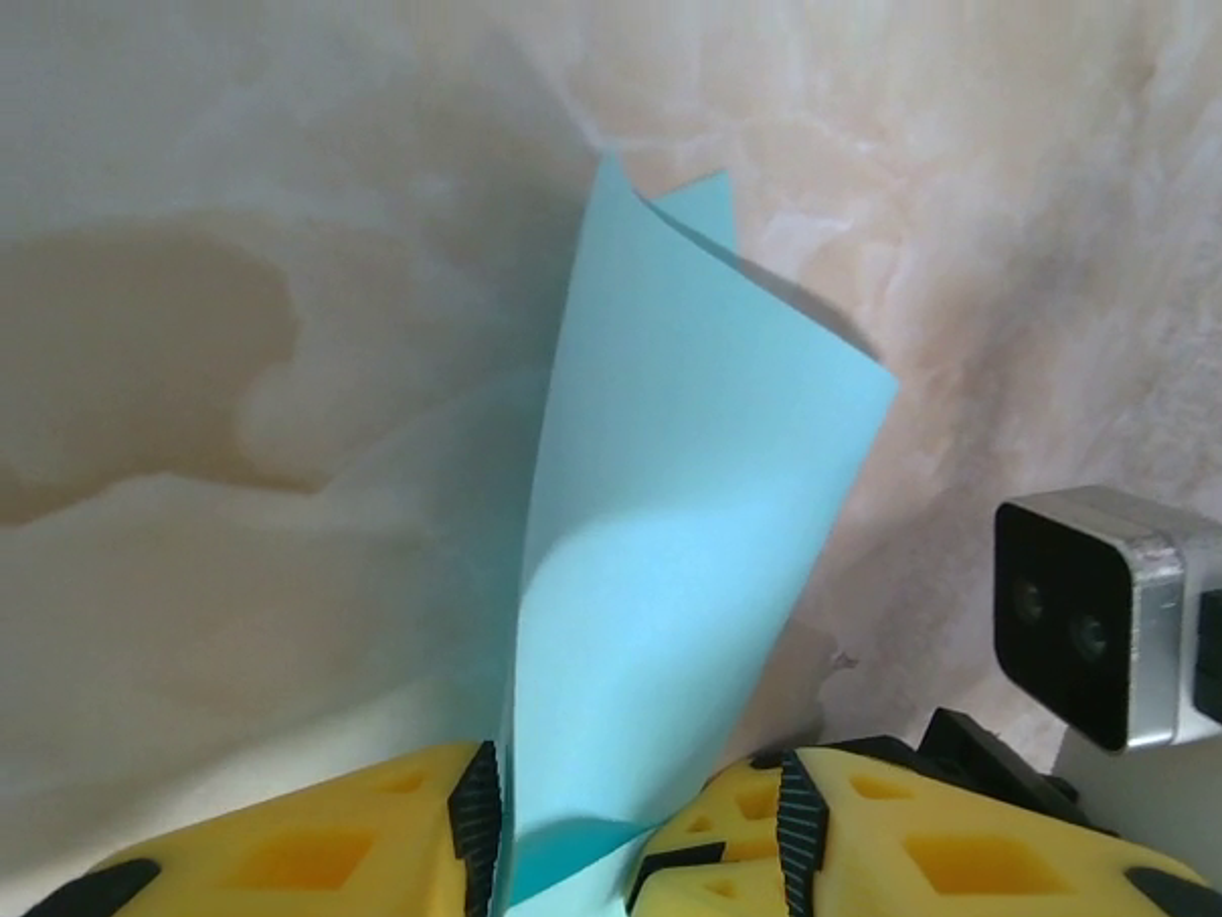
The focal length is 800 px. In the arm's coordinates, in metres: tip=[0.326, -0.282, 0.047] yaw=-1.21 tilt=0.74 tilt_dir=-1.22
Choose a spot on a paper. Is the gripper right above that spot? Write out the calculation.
Paper: pixel (713, 424)
Going straight down, the gripper lands at: (492, 658)
Error right in the picture ≈ 0.040 m
Error up in the picture ≈ 0.027 m
Picture right, in the arm's axes = (cos(yaw), sin(yaw)) = (cos(-1.21), sin(-1.21)) = (0.353, -0.936)
Picture up, in the arm's axes = (-sin(yaw), cos(yaw)) = (0.936, 0.353)
Move = error right × picture right + error up × picture up = 0.040 × (0.353, -0.936) + 0.027 × (0.936, 0.353) = (0.039, -0.028) m
Target = tip + move = (0.326, -0.282) + (0.039, -0.028) = (0.365, -0.310) m
Length of the move = √(0.039² + (-0.028)²) = 0.048 m
Lined up (within 0.02 m)? 0.048 ≥ 0.02, so no
